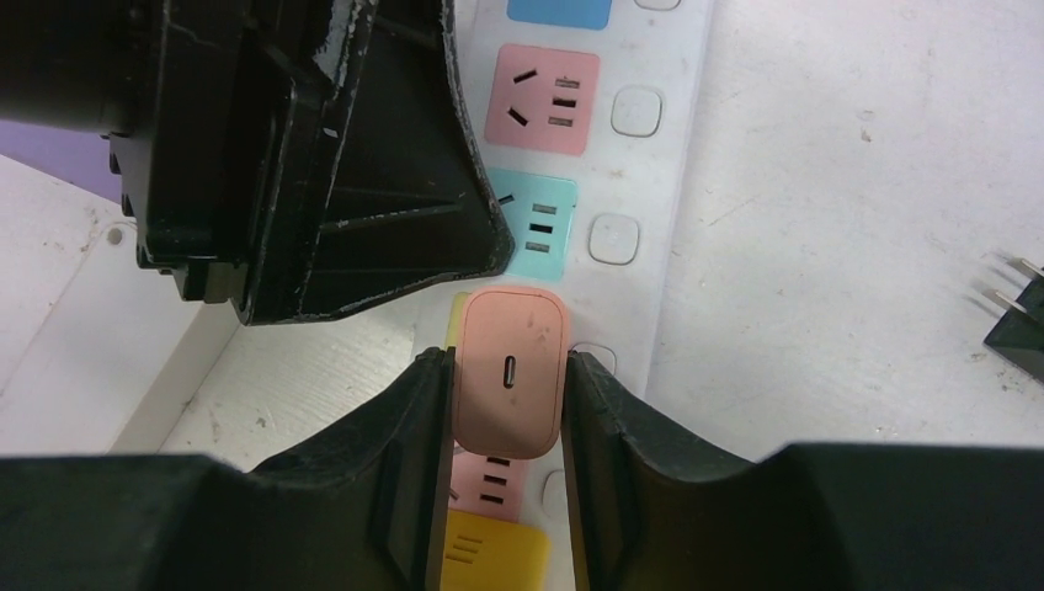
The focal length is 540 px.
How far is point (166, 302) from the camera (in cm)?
19.0
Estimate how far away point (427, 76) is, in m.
0.110
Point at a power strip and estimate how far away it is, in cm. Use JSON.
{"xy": [578, 70], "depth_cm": 17.4}
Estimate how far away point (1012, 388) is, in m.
0.184
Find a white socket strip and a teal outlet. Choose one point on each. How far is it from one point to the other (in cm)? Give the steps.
White socket strip: pixel (624, 172), depth ≈ 17.1 cm
Teal outlet: pixel (538, 197), depth ≈ 17.4 cm
Difference across the image ≈ 2.9 cm
Depth difference = 17.4 - 17.1 = 0.3 cm
Straight-line distance = √(difference across the image² + depth difference²) = √(2.9² + 0.3²) = 2.9 cm
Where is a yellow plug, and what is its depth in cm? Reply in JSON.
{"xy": [497, 550], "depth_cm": 15.7}
